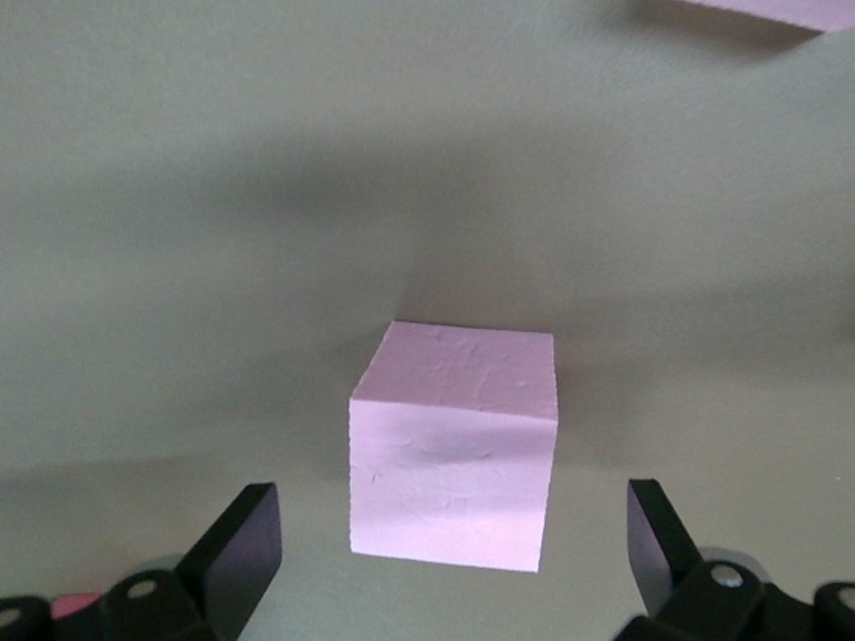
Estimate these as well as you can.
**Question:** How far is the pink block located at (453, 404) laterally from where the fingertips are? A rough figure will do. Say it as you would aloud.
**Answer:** Left by one millimetre.

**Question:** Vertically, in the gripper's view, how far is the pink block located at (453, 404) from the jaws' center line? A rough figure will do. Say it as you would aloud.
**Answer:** Up by nineteen millimetres.

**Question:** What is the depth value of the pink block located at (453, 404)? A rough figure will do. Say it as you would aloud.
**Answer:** One hundred seventy-eight millimetres.

